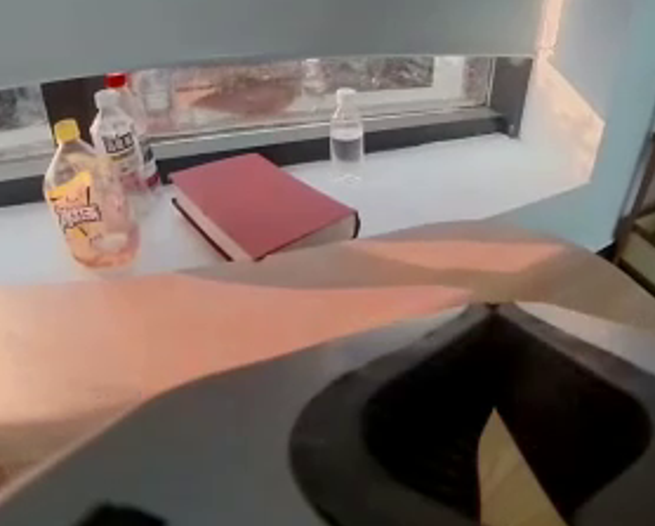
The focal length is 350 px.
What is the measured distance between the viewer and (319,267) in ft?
1.432

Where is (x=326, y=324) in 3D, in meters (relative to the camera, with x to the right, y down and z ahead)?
(-0.002, 0.059, 0.377)

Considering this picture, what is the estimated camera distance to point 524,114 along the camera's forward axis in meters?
0.740

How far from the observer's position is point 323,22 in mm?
492

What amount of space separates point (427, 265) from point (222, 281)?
0.229 meters

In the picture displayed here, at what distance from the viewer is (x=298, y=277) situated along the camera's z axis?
0.429 metres

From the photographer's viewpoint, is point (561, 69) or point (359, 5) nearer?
point (359, 5)

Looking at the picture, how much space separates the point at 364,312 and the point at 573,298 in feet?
0.742

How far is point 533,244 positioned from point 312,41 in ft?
1.497

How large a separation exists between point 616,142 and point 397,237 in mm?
573

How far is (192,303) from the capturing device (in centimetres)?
41.4

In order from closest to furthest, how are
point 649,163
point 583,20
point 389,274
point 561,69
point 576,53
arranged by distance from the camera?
1. point 389,274
2. point 583,20
3. point 576,53
4. point 561,69
5. point 649,163

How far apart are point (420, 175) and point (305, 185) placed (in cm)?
23.9

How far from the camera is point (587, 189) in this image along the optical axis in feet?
2.073

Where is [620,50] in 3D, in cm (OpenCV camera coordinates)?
(51.7, -36.4, 41.1)

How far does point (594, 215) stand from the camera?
715 mm

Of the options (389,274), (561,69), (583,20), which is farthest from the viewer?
(561,69)

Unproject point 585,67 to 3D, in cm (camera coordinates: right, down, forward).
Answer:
(50.1, -37.4, 50.5)

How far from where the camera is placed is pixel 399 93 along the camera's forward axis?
831mm

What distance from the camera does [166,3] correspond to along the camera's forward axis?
435 mm

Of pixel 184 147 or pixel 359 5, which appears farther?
pixel 184 147

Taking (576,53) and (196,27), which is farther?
(576,53)

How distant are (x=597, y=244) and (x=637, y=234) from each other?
128mm
